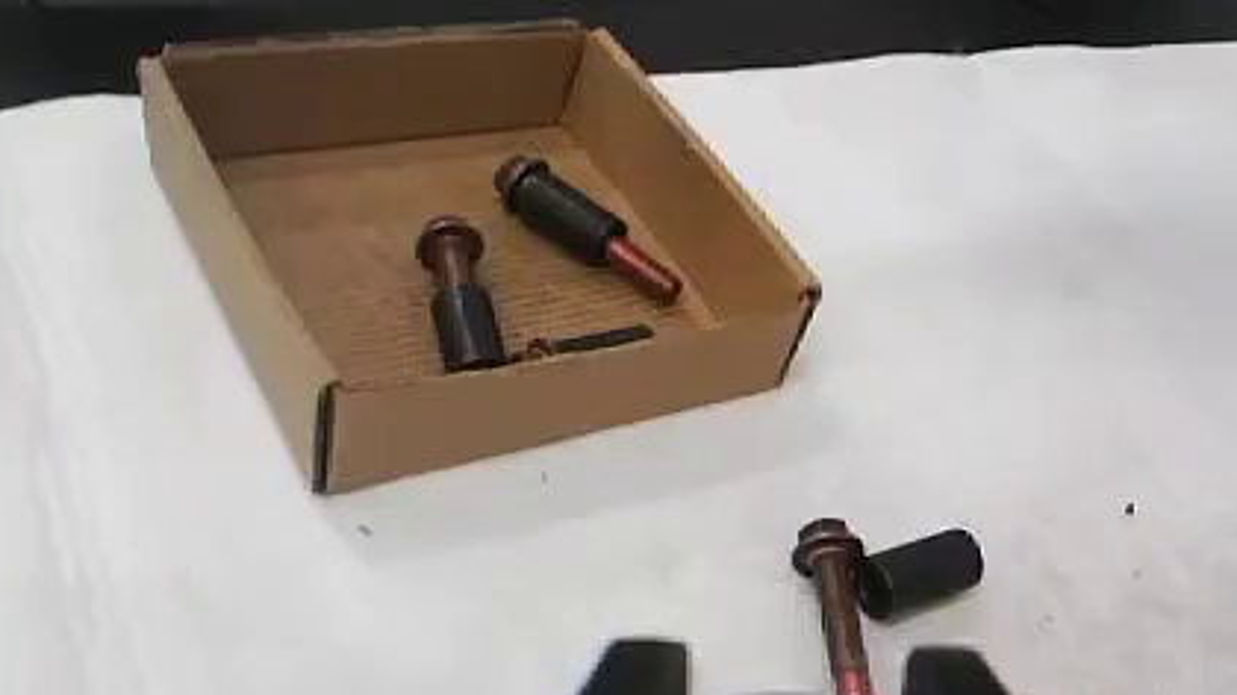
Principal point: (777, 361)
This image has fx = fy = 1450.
Question: so where's the bolt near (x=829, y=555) relative to the camera? x, y, z please, in millimeters, axes x right, y down, z forward.
Answer: [14, 53, 393]

